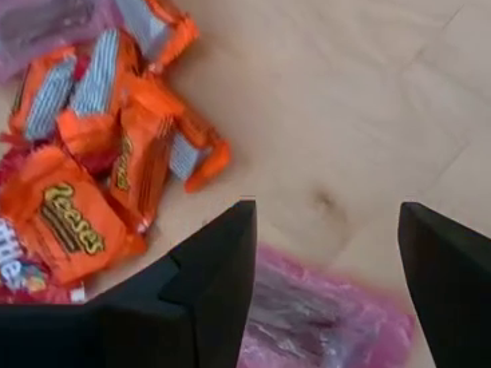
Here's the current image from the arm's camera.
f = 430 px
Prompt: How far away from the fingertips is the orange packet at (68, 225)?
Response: 18.4cm

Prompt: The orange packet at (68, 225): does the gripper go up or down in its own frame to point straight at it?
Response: down

